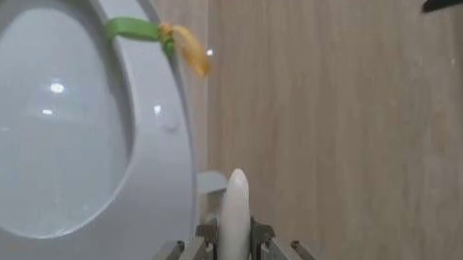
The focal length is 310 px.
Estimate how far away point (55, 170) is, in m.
0.40
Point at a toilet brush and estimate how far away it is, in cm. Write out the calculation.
Location: (234, 211)
Opposite edges: (219, 219), (250, 219)
Span in the image = 250 - 219 = 31 px
True span ~ 1.9 cm
Depth = focal length * true span / span in the image = 310 * 1.9 / 31 = 19.0 cm
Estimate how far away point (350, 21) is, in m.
0.62
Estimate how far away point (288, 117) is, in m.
0.72
